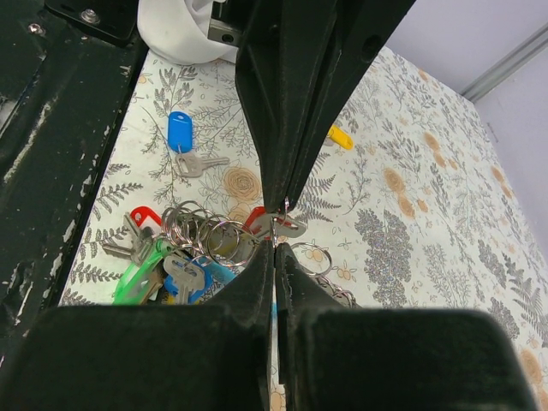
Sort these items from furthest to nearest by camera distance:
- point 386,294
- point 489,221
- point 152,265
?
point 489,221 → point 386,294 → point 152,265

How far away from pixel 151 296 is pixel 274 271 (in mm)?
123

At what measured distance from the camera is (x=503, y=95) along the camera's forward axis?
0.76 metres

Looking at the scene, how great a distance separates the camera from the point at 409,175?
48.1 centimetres

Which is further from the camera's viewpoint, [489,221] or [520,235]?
[520,235]

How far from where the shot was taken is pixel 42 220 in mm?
213

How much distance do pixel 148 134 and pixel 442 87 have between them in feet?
2.26

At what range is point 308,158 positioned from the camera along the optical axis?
147 mm

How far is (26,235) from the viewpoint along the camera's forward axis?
205 millimetres

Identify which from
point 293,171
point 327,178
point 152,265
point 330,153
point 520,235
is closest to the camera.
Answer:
point 293,171

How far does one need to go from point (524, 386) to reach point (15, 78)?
0.33 metres

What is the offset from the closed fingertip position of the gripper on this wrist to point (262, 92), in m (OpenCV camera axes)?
(-0.006, -0.072, 0.003)

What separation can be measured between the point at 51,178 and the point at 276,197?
174 mm

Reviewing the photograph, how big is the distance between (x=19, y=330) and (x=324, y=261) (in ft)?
0.77

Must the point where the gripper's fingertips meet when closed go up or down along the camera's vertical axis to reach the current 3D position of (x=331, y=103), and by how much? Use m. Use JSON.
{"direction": "up", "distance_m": 0.062}

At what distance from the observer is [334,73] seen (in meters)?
0.13

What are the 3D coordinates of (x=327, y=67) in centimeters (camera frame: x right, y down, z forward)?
(2.0, -5.6, 13.1)

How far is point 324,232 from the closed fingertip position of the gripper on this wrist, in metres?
0.20

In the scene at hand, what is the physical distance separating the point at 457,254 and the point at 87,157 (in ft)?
1.46

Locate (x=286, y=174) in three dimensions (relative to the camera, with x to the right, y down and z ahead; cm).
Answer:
(0.4, -1.5, 14.8)

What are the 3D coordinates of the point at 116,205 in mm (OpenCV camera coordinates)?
(-117, -3, 244)

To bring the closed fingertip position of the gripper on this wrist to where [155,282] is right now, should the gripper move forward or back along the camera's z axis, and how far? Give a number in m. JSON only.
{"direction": "forward", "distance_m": 0.049}

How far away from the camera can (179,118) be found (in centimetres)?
30.9

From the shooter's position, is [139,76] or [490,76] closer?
[139,76]

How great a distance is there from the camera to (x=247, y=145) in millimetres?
341

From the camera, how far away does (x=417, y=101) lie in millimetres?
628

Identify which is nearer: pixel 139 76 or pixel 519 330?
pixel 139 76
